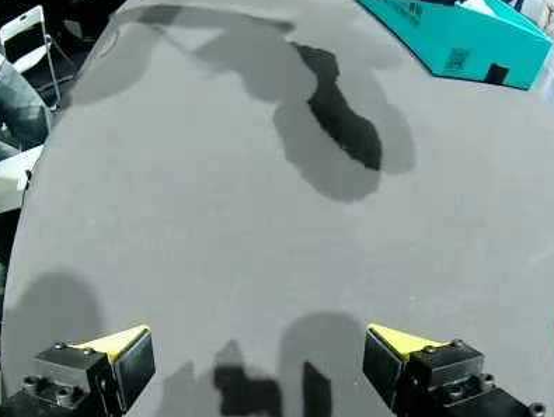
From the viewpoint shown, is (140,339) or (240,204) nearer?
(140,339)

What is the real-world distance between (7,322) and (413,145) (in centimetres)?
50.7

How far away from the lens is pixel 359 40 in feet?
1.52

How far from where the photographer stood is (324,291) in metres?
0.24

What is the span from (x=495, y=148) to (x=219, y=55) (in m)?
0.44

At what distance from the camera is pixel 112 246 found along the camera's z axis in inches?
10.02

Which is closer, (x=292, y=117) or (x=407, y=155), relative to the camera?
(x=407, y=155)

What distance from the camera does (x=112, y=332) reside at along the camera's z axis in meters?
0.21

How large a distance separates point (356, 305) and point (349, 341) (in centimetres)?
3.1

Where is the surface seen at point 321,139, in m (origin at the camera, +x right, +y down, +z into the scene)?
(0.051, -0.077, 0.324)

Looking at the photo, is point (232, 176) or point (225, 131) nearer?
point (232, 176)

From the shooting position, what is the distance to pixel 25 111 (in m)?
0.74

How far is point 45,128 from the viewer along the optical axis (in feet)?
2.80

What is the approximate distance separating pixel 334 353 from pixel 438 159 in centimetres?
25.0

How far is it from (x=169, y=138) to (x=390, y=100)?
0.29 meters

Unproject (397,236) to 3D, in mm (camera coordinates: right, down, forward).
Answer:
(114, 25, 262)

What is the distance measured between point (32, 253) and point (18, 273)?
3.0cm

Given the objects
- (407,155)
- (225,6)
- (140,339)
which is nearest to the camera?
(140,339)

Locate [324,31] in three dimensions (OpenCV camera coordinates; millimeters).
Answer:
(93, -327, 476)

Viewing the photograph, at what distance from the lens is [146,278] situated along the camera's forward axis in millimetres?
239

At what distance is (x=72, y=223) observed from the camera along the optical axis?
26.7 cm

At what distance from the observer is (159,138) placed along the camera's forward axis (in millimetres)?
328

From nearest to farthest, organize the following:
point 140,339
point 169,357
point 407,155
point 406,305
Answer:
point 140,339
point 169,357
point 406,305
point 407,155
